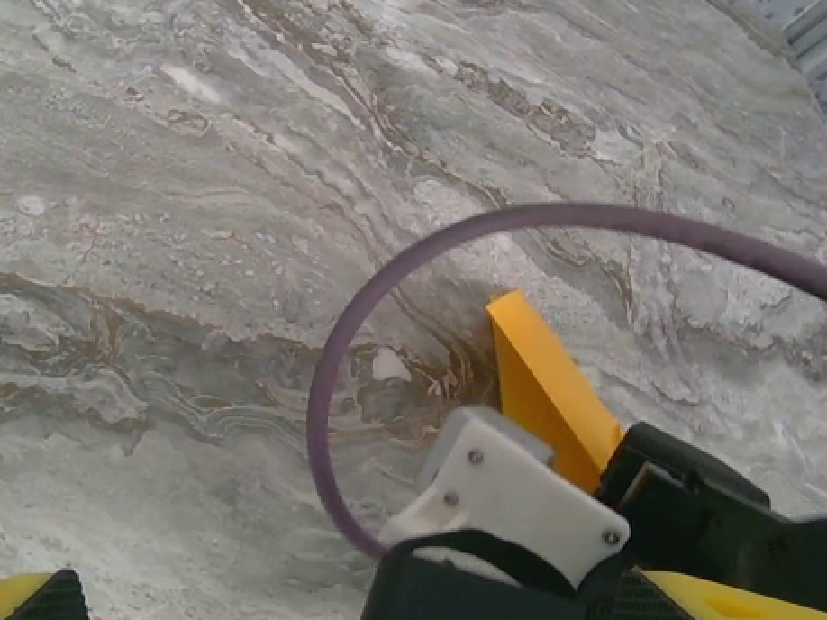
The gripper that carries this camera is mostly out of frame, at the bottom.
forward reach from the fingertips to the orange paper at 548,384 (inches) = 9.1
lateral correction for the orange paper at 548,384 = right
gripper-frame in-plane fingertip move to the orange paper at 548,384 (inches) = 3.8 right and 3.6 down
